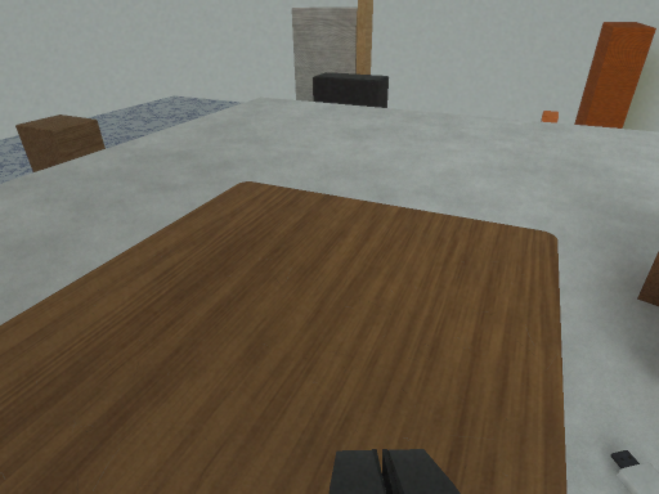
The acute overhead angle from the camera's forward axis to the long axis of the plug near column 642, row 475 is 12 deg.
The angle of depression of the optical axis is 30 deg.
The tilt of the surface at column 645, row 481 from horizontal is 0 deg.
